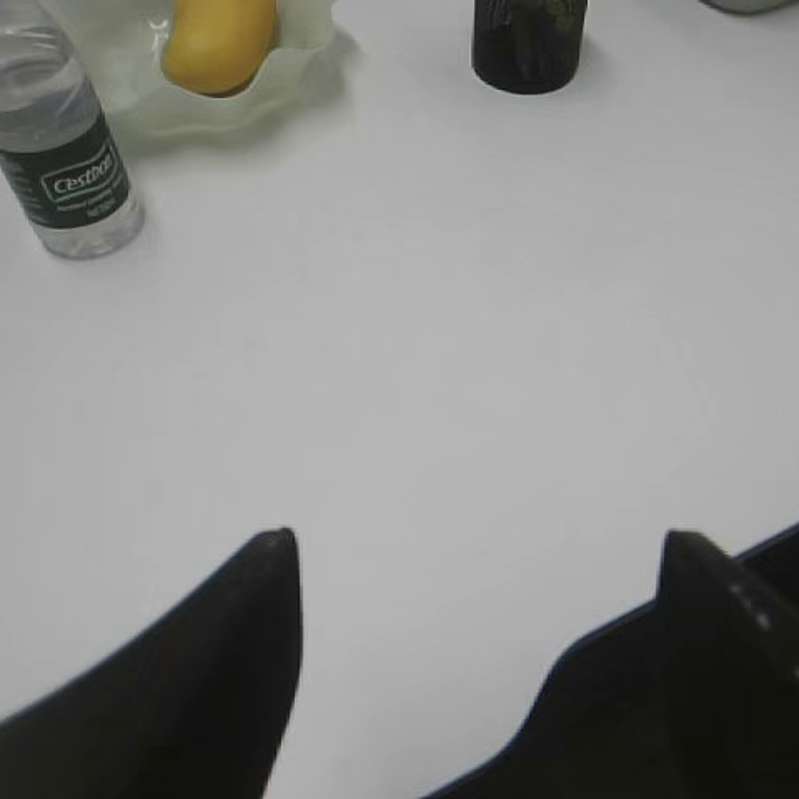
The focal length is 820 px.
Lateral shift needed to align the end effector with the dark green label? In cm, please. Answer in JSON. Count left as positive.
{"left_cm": 20.3}
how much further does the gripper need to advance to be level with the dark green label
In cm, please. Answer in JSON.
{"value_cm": 32.6}
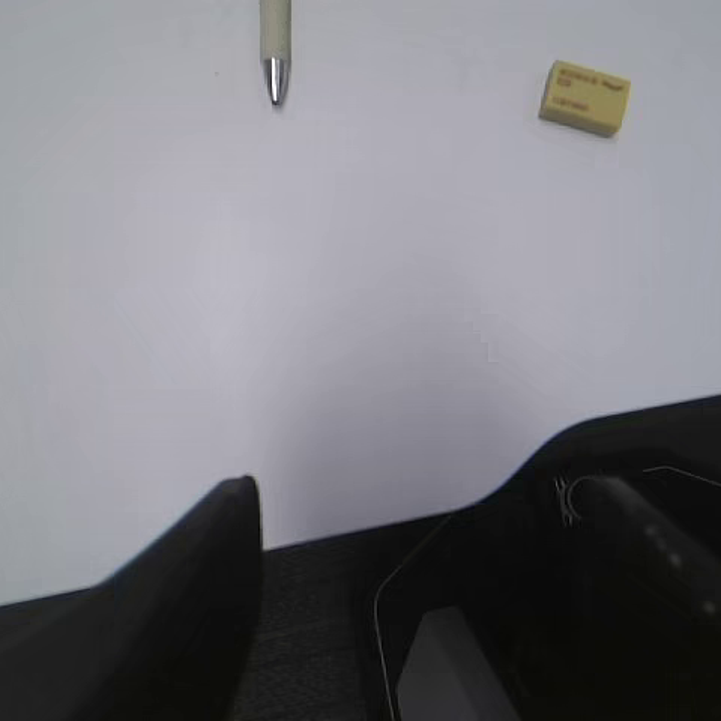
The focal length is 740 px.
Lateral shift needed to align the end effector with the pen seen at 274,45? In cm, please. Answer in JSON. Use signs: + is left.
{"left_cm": 5.4}
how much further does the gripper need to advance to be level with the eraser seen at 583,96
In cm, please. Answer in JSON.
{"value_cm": 21.1}
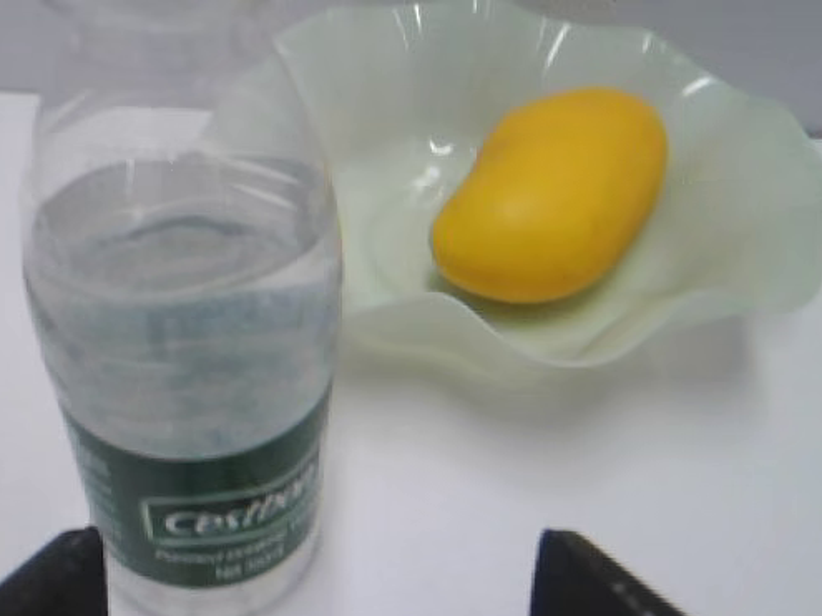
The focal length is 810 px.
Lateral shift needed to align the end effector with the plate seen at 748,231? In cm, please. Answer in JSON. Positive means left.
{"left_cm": -14.7}
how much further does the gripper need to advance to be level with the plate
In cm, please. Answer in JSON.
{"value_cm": 17.4}
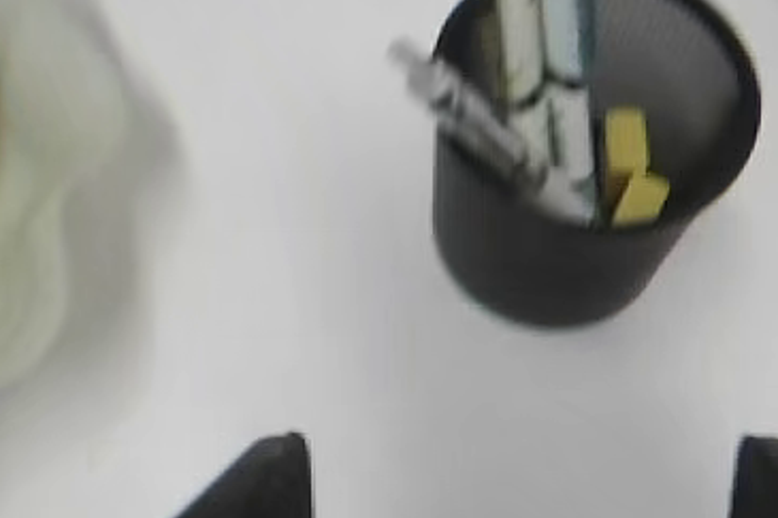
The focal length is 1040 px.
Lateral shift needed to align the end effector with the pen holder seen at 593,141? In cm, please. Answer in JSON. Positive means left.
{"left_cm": -2.7}
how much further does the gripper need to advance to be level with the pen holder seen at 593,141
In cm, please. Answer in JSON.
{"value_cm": 21.5}
